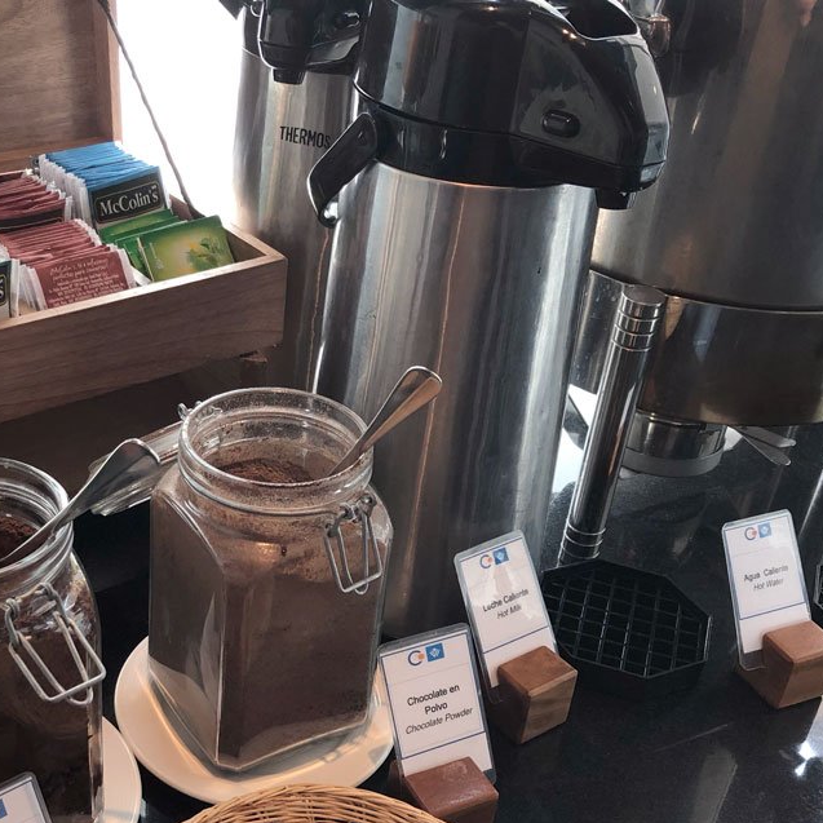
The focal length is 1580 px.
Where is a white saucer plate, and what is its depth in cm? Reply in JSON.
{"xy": [271, 773], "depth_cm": 82.2}
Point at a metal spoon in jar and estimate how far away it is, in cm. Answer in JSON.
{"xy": [78, 504], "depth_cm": 71.3}
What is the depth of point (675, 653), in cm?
90.6
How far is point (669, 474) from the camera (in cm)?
112.6
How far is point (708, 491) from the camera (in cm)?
111.5
